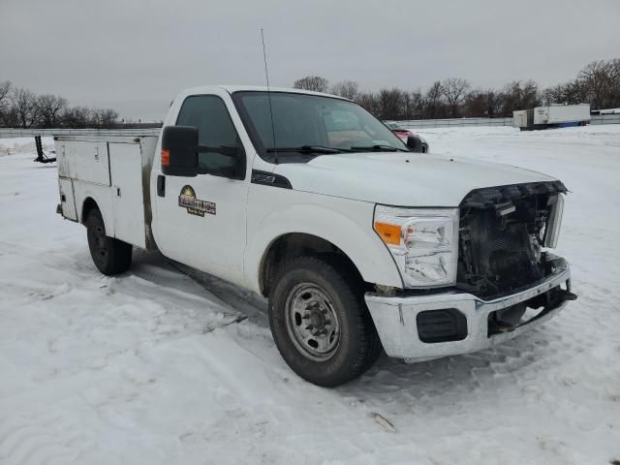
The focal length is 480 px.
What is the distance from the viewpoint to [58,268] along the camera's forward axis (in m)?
5.85

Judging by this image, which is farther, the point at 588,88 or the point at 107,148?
the point at 588,88

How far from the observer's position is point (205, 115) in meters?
4.04

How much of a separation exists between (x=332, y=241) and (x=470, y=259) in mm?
819

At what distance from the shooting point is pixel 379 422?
2.83 m

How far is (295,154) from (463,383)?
1.98 metres

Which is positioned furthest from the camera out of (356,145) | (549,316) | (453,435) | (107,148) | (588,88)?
(588,88)

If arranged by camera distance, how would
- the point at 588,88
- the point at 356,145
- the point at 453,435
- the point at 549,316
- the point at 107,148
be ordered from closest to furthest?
the point at 453,435, the point at 549,316, the point at 356,145, the point at 107,148, the point at 588,88

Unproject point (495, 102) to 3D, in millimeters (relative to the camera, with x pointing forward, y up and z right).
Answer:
(76438, 20723, 29505)

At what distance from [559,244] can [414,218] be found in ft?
15.4

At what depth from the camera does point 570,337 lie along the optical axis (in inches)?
151

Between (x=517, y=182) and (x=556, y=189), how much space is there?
486mm

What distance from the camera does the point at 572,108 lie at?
39281 mm

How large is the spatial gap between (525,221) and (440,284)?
0.94 meters

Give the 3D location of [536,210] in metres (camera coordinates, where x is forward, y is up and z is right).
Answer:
(3.28, 0.15, 1.54)

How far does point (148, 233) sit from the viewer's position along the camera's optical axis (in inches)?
183

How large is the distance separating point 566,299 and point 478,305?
40.8 inches

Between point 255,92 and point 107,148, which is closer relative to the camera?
point 255,92

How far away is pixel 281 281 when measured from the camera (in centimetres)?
327

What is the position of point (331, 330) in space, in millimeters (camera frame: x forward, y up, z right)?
(3107, -636, 141)

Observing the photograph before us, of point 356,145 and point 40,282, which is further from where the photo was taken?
point 40,282

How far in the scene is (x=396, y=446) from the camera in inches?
103

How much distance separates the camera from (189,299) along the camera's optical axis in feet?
15.6
